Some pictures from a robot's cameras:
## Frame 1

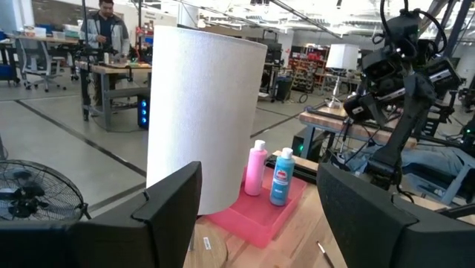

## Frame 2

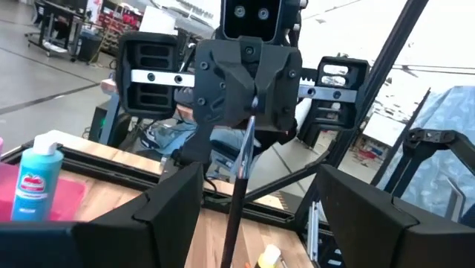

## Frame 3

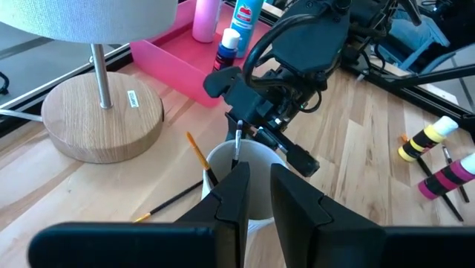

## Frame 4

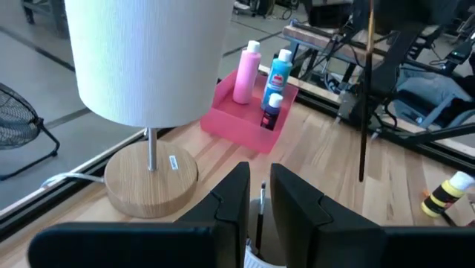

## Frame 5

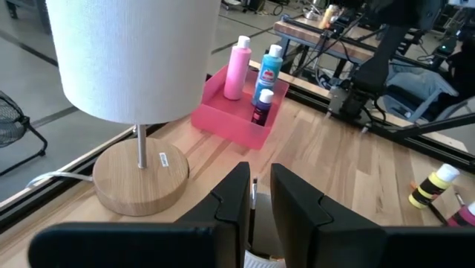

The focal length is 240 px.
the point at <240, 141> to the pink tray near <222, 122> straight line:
6 cm
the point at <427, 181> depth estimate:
46 cm
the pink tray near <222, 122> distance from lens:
51 cm
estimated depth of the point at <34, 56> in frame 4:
253 cm
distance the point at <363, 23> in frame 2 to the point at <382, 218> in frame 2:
526 cm
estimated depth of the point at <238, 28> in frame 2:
19 cm
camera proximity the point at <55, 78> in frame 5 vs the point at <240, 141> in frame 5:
the point at <240, 141> in frame 5
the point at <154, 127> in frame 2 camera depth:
230 cm
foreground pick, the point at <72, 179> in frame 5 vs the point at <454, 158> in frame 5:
the point at <72, 179> in frame 5
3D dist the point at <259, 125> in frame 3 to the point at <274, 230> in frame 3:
13 cm
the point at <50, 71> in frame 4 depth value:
236 cm
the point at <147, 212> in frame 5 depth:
34 cm
